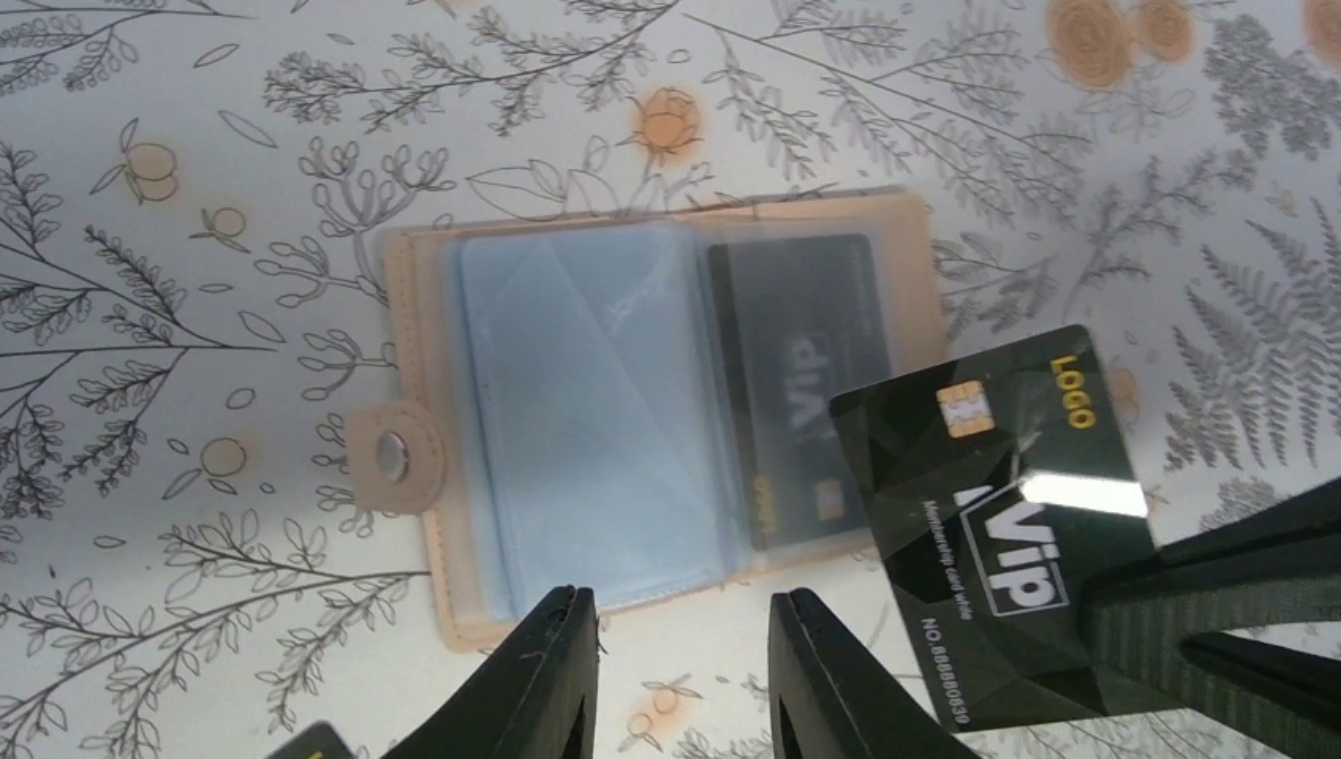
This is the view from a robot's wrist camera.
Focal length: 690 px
<question>x, y, z in inches of the black VIP credit card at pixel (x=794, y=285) relative to the camera (x right, y down, z forward)?</question>
<answer>(1.3, -1.0, 7.6)</answer>
<question>Estimate where the black credit card marked LOGO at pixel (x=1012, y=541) is relative to the camera in 3D, returning x, y, z in inches with axes x right, y down, z forward.</question>
<answer>(2.8, 1.4, 5.7)</answer>
